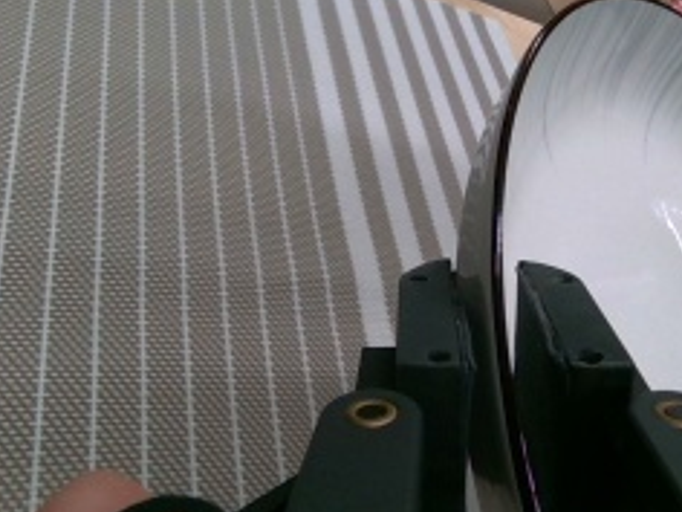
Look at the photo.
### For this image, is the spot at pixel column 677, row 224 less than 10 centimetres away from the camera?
nope

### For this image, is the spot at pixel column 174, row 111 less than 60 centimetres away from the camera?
yep

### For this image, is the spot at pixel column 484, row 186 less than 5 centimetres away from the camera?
nope

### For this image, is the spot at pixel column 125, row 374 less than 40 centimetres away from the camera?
yep

